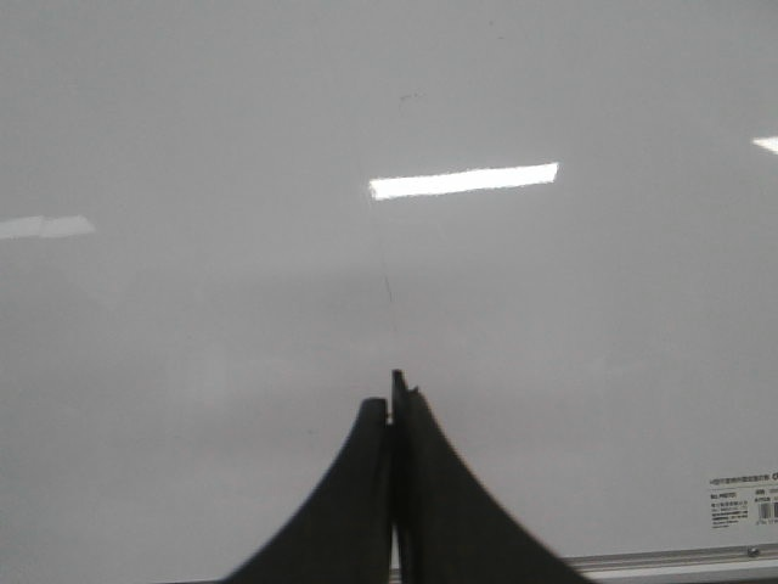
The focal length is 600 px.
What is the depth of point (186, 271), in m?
0.310
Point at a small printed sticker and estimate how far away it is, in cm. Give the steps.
Location: (739, 499)
Edge pixels: (743, 477), (746, 525)
Size in pixels = √((746 − 743)² + (525 − 477)²) = 48 px
Real size ≈ 2.6 cm
Depth = focal length × real size / size in pixels = 600 × 2.6 / 48 = 32.5 cm
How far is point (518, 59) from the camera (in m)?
0.294
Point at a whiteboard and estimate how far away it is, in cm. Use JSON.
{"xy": [184, 364], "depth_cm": 31.4}
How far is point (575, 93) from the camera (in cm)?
29.4
